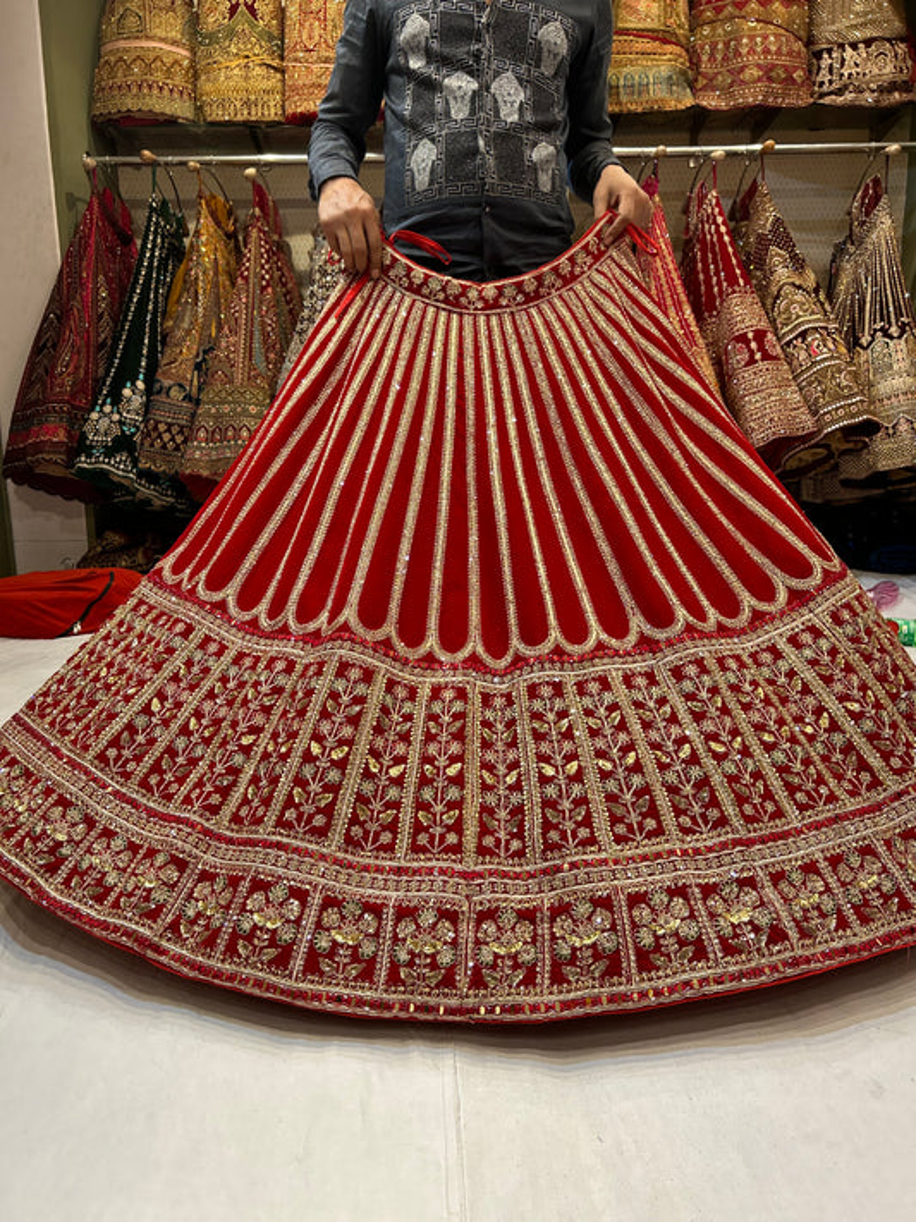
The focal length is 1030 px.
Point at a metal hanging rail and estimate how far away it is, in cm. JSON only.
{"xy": [621, 148], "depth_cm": 332.8}
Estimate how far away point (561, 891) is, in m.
1.600
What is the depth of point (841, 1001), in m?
1.599
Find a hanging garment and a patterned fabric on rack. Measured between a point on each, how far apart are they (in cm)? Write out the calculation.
Hanging garment: at (246, 351), depth: about 334.2 cm
Patterned fabric on rack: at (133, 365), depth: about 335.0 cm
Offset across the image: about 37.2 cm
Depth offset = 335.0 - 334.2 = 0.8 cm
Total distance = sqrt(offset across the image^2 + depth offset^2) = sqrt(37.2^2 + 0.8^2) = 37.2 cm
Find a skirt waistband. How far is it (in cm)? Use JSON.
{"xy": [507, 286], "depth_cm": 195.2}
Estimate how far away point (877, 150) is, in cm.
372.1
